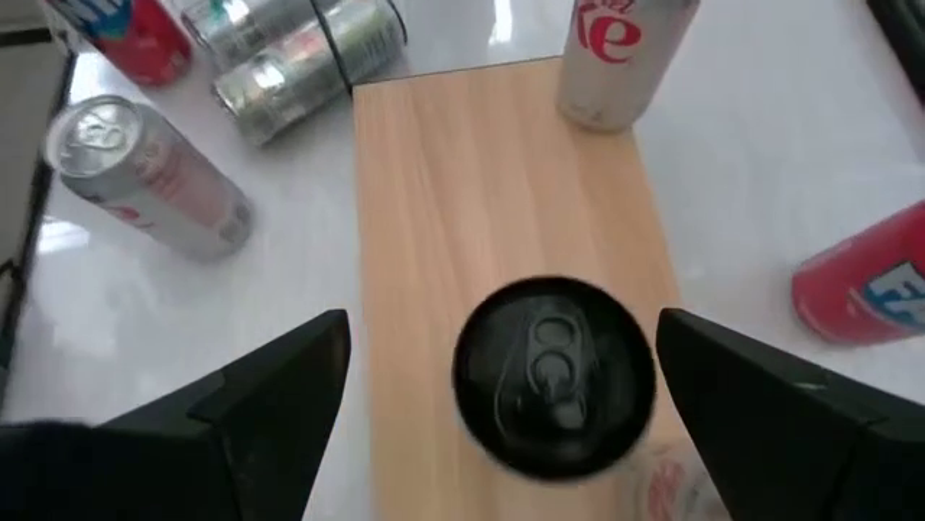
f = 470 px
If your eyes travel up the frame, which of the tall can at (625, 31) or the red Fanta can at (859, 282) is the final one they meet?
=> the tall can
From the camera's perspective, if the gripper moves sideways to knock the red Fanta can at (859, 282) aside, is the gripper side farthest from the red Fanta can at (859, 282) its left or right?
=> left
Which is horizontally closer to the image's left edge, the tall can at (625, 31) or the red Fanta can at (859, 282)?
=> the tall can
